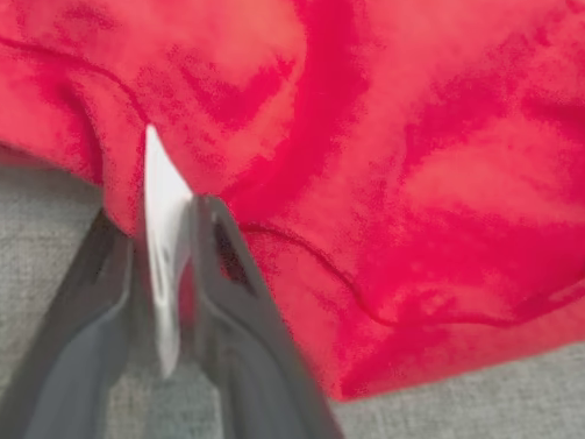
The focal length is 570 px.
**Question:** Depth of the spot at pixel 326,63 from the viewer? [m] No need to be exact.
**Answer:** 0.12 m

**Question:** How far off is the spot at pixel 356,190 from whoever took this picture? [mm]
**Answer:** 119 mm

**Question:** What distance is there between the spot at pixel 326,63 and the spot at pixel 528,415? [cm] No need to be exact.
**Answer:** 8 cm

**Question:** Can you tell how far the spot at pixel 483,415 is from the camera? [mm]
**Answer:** 125 mm

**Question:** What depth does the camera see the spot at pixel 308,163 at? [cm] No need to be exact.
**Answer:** 12 cm

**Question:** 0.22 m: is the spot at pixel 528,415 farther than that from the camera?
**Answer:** no

